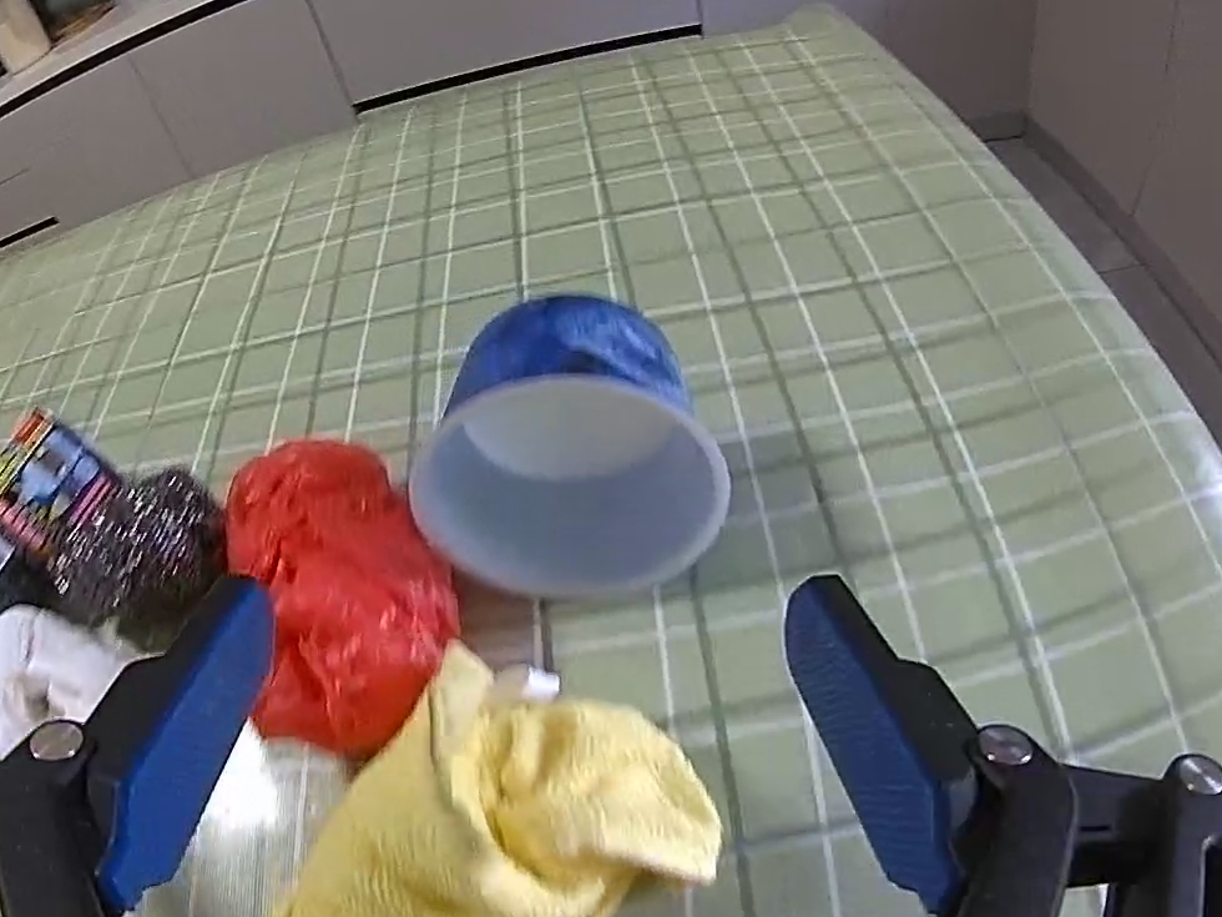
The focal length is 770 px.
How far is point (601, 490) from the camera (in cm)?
21.5
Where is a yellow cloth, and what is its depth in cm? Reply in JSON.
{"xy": [521, 782], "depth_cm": 14.0}
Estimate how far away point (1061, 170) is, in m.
1.491
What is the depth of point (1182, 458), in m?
0.187
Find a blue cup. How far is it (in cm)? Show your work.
Position in the image: (570, 473)
Opposite edges: (452, 393), (721, 524)
Apparent size = √((721 − 452)² + (524 − 393)²) = 299 px
Physical size ≈ 7.8 cm
Depth = focal length × physical size / apparent size = 770 × 7.8 / 299 = 20.1 cm
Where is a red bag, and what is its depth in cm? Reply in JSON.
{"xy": [321, 529], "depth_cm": 20.2}
